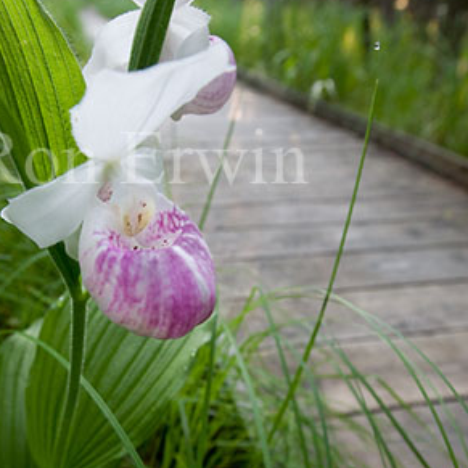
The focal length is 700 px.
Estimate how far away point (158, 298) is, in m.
0.215
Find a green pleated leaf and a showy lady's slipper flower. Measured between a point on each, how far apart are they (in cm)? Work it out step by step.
Green pleated leaf: at (10, 44), depth ≈ 23.3 cm
Showy lady's slipper flower: at (127, 211), depth ≈ 23.8 cm
Difference across the image ≈ 6.7 cm
Depth difference = 23.8 - 23.3 = 0.5 cm
Distance = √(difference across the image² + depth difference²) = √(6.7² + 0.5²) = 6.7 cm
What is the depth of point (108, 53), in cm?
25.2
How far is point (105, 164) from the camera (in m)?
0.234
